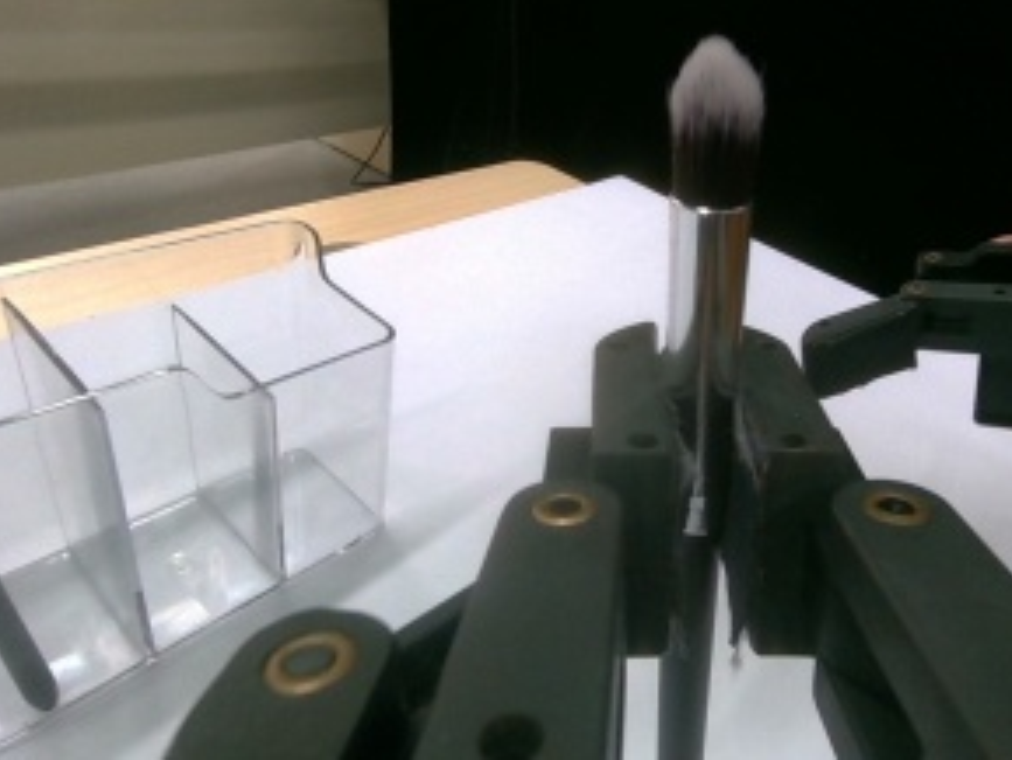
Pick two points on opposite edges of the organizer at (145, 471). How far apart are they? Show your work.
True size ≈ 11.2 cm
Edges: (23, 273), (219, 613)
Apparent size = √((219 − 23)² + (613 − 273)²) = 392 px
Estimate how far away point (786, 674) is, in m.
0.262
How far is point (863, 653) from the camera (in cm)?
6.9
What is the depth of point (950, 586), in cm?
6.0
